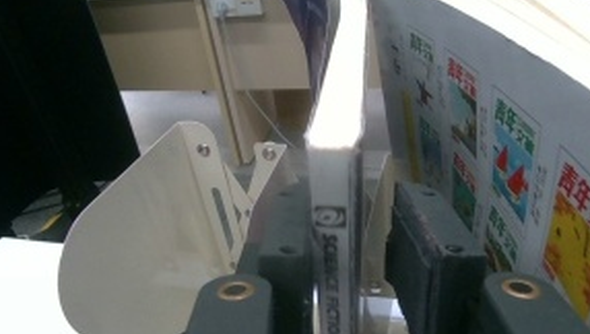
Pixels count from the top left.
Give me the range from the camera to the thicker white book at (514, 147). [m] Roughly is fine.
0.11 m

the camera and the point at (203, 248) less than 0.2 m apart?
No

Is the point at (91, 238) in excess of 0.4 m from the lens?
No

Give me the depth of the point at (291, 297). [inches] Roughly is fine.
3 in

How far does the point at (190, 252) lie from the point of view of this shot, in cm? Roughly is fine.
33 cm

